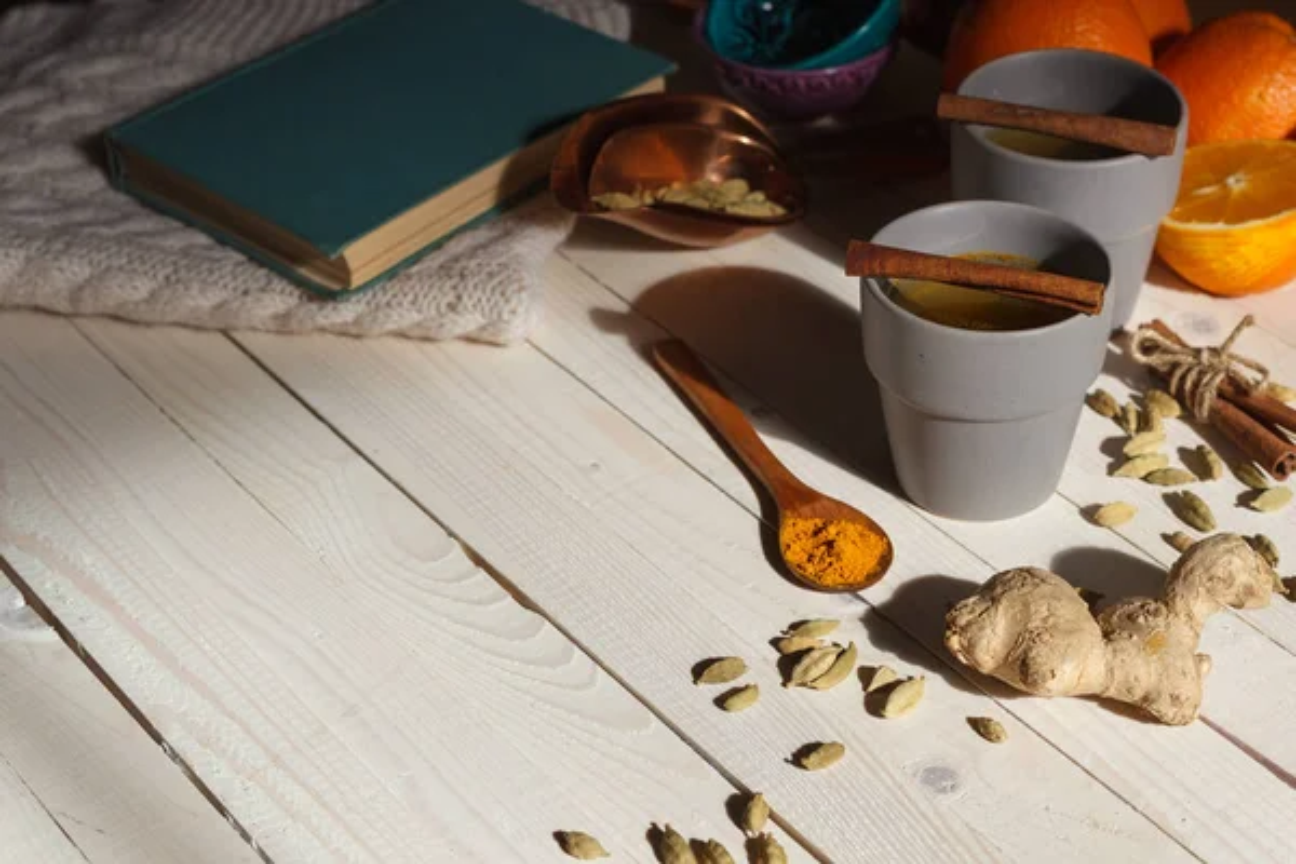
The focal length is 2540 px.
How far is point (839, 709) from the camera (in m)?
0.78
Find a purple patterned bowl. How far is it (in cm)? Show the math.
Position in the image: (795, 83)
Opposite edges: (718, 76), (869, 87)
Size in pixels = √((869 − 718)² + (87 − 76)²) = 151 px
Physical size ≈ 6.0 cm
Depth = focal length × physical size ÷ size in pixels = 2540 × 6.0 ÷ 151 = 100.9 cm
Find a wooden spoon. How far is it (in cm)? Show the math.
Position in the image: (772, 471)
Opposite edges: (657, 344), (871, 584)
Size in pixels = √((871 − 657)² + (584 − 344)²) = 322 px
Physical size ≈ 11.0 cm
Depth = focal length × physical size ÷ size in pixels = 2540 × 11.0 ÷ 322 = 86.8 cm
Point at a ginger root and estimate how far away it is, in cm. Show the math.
Position in the image: (1113, 638)
Opposite edges: (953, 651), (1269, 599)
Size in pixels = √((1269 − 953)² + (651 − 599)²) = 320 px
Physical size ≈ 9.6 cm
Depth = focal length × physical size ÷ size in pixels = 2540 × 9.6 ÷ 320 = 76.2 cm
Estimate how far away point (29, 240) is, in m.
0.93
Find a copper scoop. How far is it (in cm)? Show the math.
Position in the image: (672, 160)
Opposite edges: (558, 152), (800, 180)
Size in pixels = √((800 − 558)² + (180 − 152)²) = 244 px
Physical size ≈ 9.2 cm
Depth = focal length × physical size ÷ size in pixels = 2540 × 9.2 ÷ 244 = 95.8 cm
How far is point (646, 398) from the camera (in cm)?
89.7
